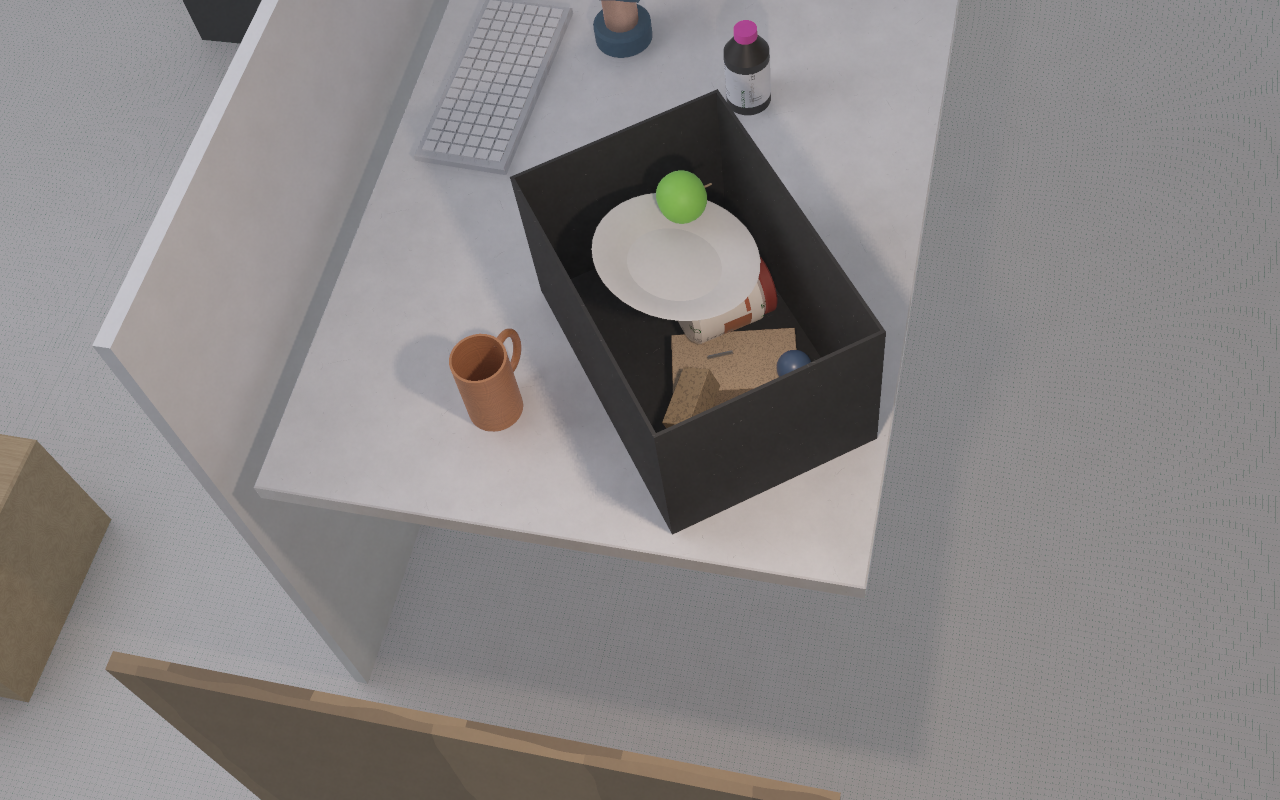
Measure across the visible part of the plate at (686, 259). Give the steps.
Real size ≈ 18.7 cm
Edges: (592, 246), (759, 270)
Apparent size = √((759 − 592)² + (270 − 246)²) = 169 px
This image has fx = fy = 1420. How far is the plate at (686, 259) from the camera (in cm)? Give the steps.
Depth = focal length × real size ÷ apparent size = 1420 × 18.7 ÷ 169 = 157.1 cm
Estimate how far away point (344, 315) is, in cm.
179.0
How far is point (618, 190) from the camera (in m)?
1.686
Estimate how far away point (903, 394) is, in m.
2.420
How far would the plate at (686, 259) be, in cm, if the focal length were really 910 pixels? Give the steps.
Depth = focal length × real size ÷ apparent size = 910 × 18.7 ÷ 169 = 100.7 cm
